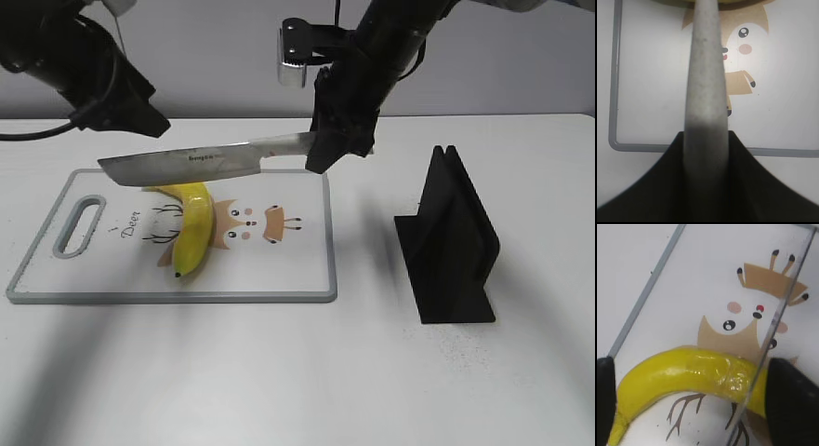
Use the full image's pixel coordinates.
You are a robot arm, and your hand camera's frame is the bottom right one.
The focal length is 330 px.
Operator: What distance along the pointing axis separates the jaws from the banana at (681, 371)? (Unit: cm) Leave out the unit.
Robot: 11.9
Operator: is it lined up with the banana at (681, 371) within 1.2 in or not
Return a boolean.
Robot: false
